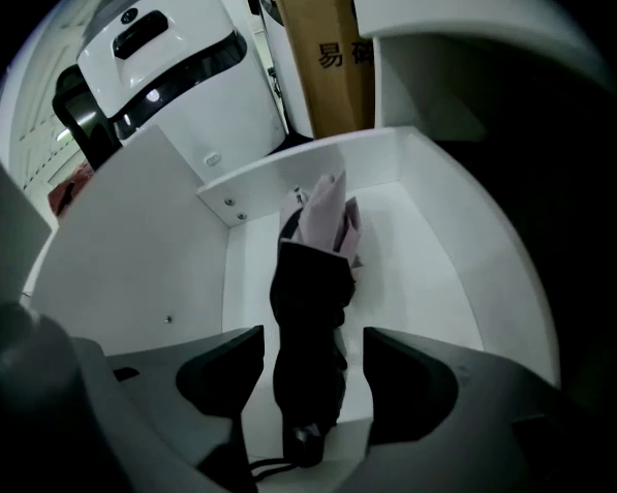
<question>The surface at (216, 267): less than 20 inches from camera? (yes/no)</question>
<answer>yes</answer>
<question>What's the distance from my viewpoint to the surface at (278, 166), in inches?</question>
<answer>About 7.6 inches from the camera.</answer>
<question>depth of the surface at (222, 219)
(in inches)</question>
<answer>10.2 inches.</answer>
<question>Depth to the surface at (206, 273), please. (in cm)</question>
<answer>I'd estimate 20.3 centimeters.</answer>
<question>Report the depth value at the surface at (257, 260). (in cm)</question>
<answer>Approximately 23.2 centimeters.</answer>
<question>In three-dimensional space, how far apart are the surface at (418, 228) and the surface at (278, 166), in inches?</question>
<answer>I'd say 7.9 inches.</answer>
